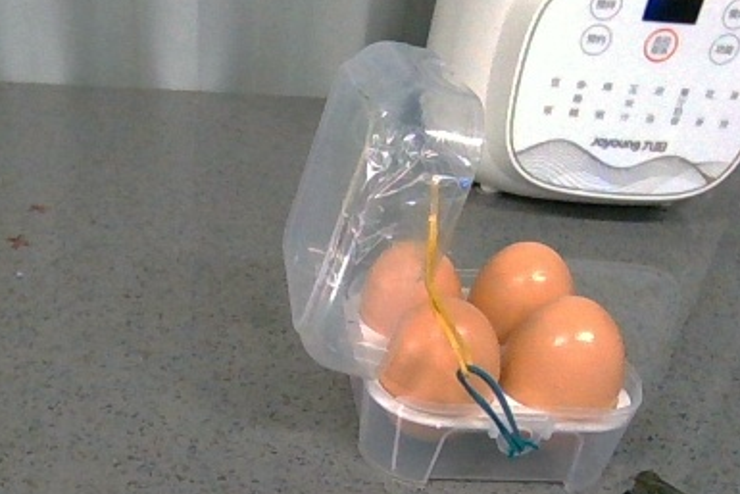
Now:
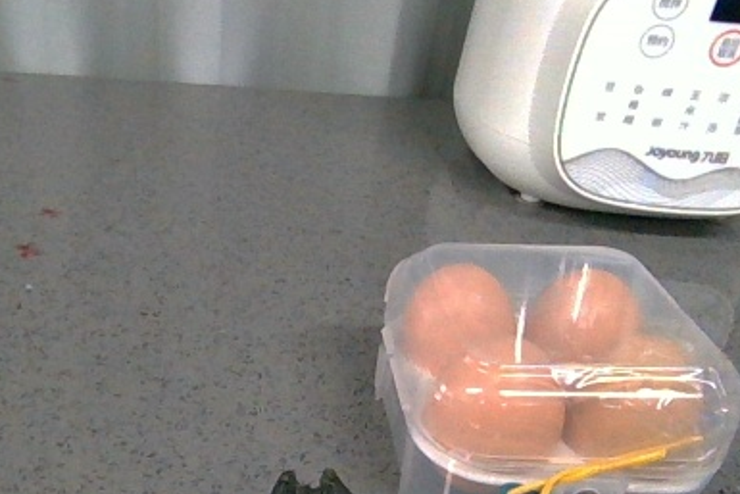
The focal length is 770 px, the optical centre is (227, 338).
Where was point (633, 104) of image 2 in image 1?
[577, 98]
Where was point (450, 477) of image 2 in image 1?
[400, 422]
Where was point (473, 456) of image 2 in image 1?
[418, 402]
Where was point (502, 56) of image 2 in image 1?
[458, 56]
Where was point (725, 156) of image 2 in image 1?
[664, 145]
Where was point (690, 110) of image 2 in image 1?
[630, 103]
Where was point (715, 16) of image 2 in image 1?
[648, 16]
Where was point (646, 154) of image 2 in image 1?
[592, 144]
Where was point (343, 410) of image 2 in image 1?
[309, 375]
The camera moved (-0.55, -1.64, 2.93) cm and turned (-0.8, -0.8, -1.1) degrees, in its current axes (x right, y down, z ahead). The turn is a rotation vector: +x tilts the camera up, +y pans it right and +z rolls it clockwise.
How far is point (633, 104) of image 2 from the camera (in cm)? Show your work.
In image 1: (577, 98)
Lens distortion: small
Without the rotation = (577, 98) rotated by (0.8, 0.8, 1.1) degrees = (596, 91)
Parallax in x = 596 − 633 = -37 px
Pixels from centre = 596 − 227 = 369 px
Depth = (focal length × move right − pixels from centre × move ahead) ÷ parallax = (770 × (-0.55) − 369 × 2.93) ÷ (-37) = (-423.5 − 1081.17) ÷ (-37) = -1504.67 ÷ (-37) = 40.7 cm
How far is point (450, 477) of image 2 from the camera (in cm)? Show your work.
In image 1: (400, 422)
Lens distortion: small
Without the rotation = (400, 422) rotated by (0.8, 0.8, 1.1) degrees = (410, 415)
Parallax in y = 415 − 477 = -62 px
Pixels from centre = 415 − 338 = 77 px
Depth = (focal length × move down − pixels from centre × move ahead) ÷ parallax = (770 × (-1.64) − 77 × 2.93) ÷ (-62) = (-1262.8 − 225.61) ÷ (-62) = -1488.41 ÷ (-62) = 24.0 cm
